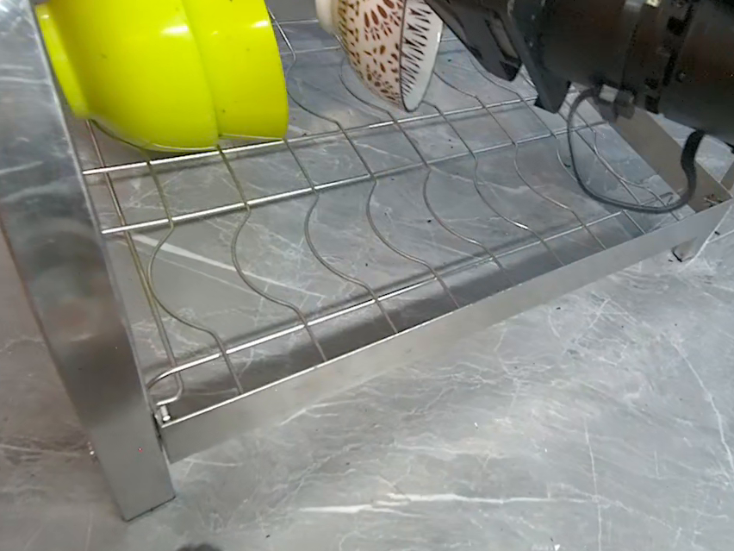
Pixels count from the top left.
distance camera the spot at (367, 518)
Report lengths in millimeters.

About 280 mm

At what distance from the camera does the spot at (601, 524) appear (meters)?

About 0.282 m

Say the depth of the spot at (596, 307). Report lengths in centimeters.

About 36.9 cm

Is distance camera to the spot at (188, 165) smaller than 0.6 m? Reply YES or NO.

YES

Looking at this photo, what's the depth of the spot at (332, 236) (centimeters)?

About 38.2 cm

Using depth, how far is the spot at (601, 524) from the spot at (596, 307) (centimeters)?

About 13.6 cm

